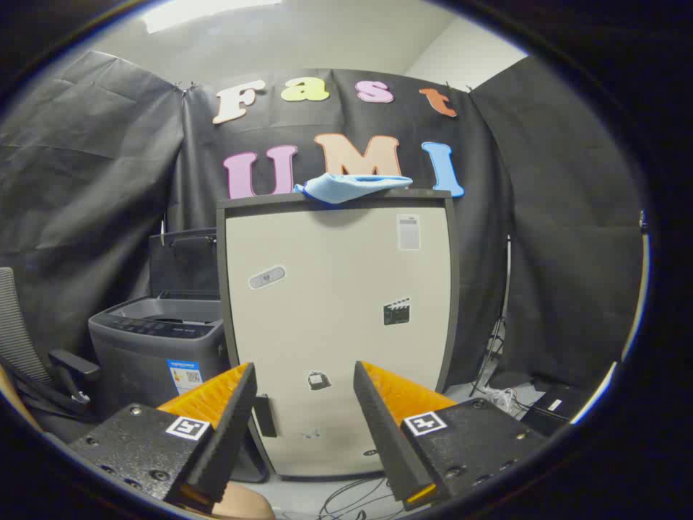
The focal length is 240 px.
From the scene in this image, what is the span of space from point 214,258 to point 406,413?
64.1 centimetres

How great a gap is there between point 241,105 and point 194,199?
0.54 metres

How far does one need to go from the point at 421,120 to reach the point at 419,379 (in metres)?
1.11

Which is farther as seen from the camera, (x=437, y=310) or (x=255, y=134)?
(x=255, y=134)

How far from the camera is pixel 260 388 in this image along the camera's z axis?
312 mm

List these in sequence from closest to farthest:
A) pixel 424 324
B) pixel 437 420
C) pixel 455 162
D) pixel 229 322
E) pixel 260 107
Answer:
pixel 437 420
pixel 229 322
pixel 424 324
pixel 260 107
pixel 455 162

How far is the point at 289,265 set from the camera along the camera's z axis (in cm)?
32.2

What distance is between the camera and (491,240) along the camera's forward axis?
3.047ft

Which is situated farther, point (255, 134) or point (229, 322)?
point (255, 134)

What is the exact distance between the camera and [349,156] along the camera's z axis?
796mm

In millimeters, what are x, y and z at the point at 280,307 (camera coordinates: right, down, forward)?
(-93, 77, 320)

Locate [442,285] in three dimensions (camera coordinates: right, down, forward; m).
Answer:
(0.155, 0.045, 0.356)

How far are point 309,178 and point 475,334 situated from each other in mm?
1085

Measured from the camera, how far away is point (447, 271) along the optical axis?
1.173 feet

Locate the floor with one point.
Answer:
(310,494)

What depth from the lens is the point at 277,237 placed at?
31.8 centimetres

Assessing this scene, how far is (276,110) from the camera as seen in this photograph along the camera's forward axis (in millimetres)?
781

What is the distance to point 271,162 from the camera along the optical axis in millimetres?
787
